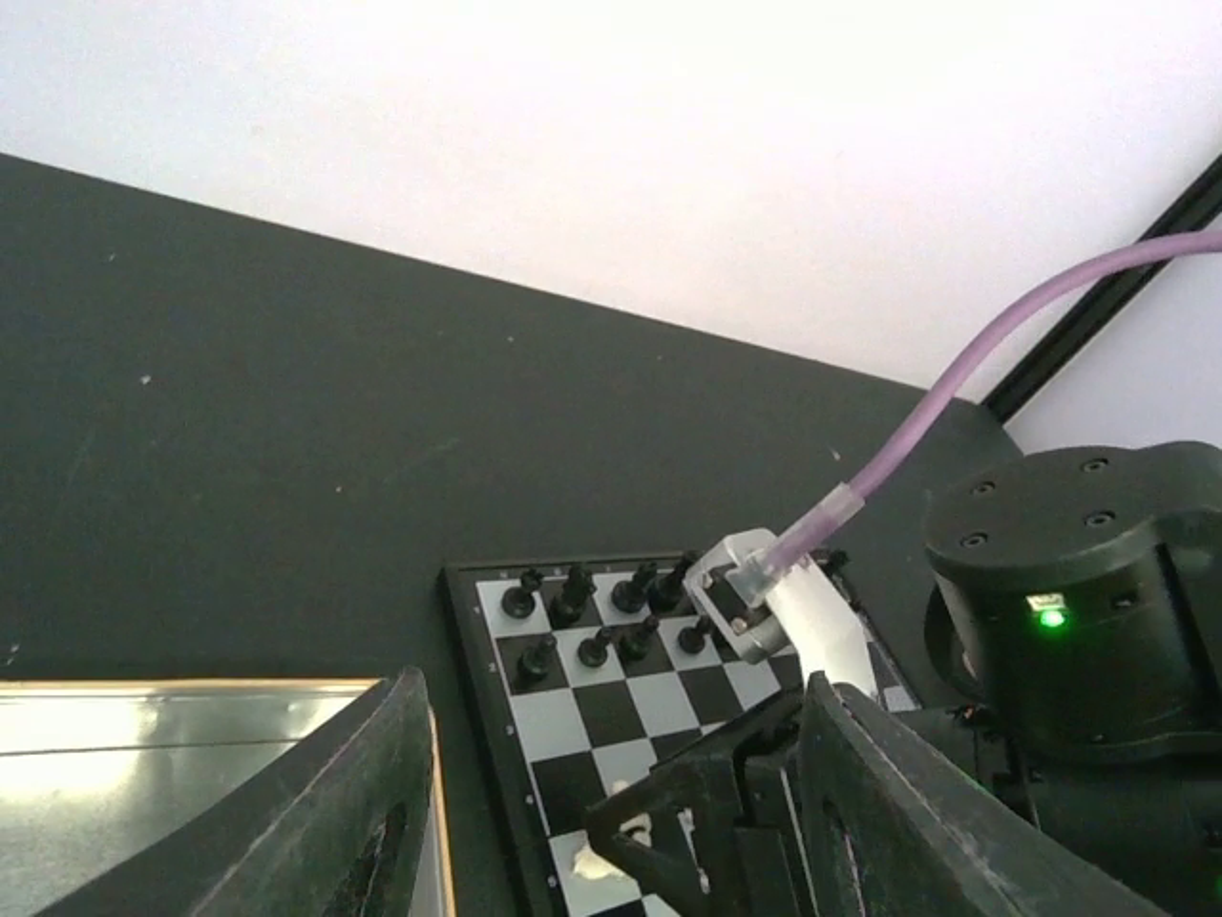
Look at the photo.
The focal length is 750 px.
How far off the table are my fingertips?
Around 24.0 cm
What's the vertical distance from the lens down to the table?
Around 32.1 cm
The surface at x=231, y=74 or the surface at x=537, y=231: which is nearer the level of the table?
The surface at x=537, y=231
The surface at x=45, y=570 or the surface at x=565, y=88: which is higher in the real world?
The surface at x=565, y=88
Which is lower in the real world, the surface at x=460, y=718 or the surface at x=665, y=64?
The surface at x=460, y=718
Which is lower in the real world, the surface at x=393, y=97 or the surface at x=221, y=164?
The surface at x=221, y=164
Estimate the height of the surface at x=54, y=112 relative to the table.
Around 2.3 cm
